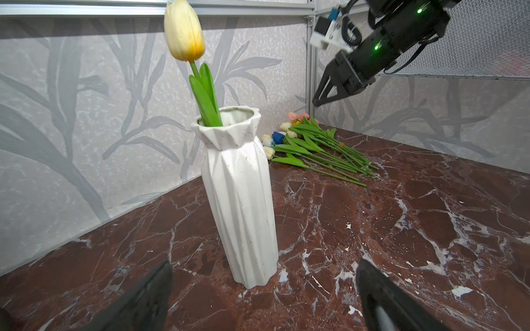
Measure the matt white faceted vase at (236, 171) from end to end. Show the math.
Actual size ≈ 24.6 cm
Opposite edges: (223, 107), (260, 285)
Size in the image = sqrt((260 - 223)^2 + (285 - 107)^2) = 182 px
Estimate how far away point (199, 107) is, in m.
0.177
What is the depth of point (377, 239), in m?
0.331
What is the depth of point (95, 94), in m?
0.390
